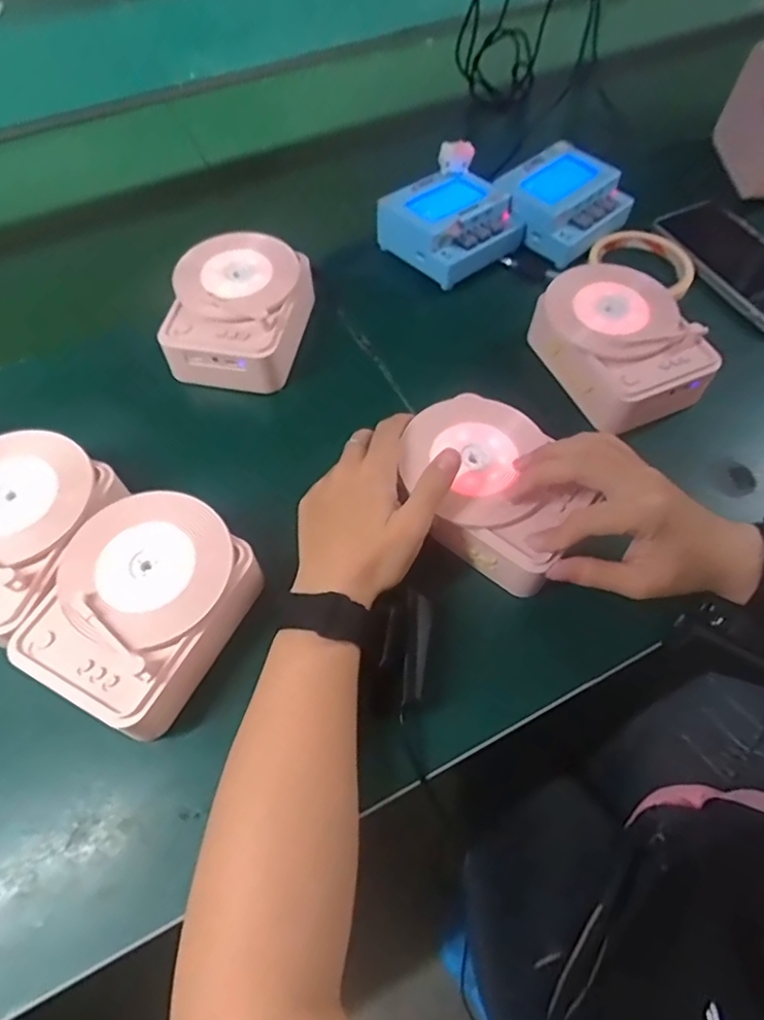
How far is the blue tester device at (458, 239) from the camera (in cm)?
55.5
